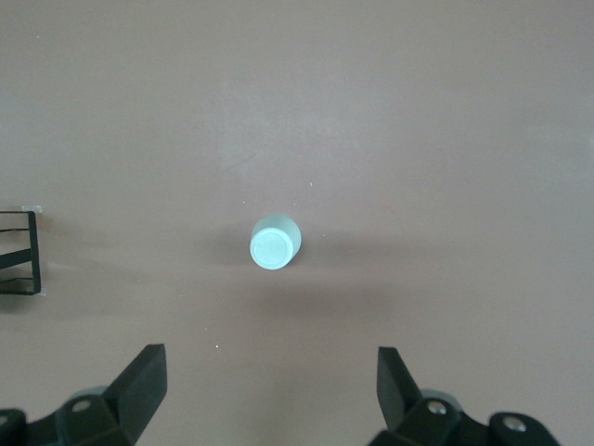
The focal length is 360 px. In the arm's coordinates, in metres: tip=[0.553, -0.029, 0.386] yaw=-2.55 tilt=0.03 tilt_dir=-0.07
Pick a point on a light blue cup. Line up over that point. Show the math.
Light blue cup: pixel (275, 245)
Going straight down, the gripper lands at: (294, 245)
Error right in the image ≈ -0.025 m
Error up in the image ≈ 0.001 m
Image right, in the arm's axes = (cos(yaw), sin(yaw)) = (cos(-2.55), sin(-2.55)) = (-0.830, -0.558)
Image up, in the arm's axes = (-sin(yaw), cos(yaw)) = (0.558, -0.830)
Move = error right × image right + error up × image up = -0.025 × (-0.830, -0.558) + 0.001 × (0.558, -0.830) = (0.021, 0.013) m
Target = tip + move = (0.553, -0.029) + (0.021, 0.013) = (0.574, -0.016) m
Length of the move = √(0.021² + 0.013²) = 0.025 m
Lined up before the move (within 0.02 m)? 0.025 ≥ 0.02, so no
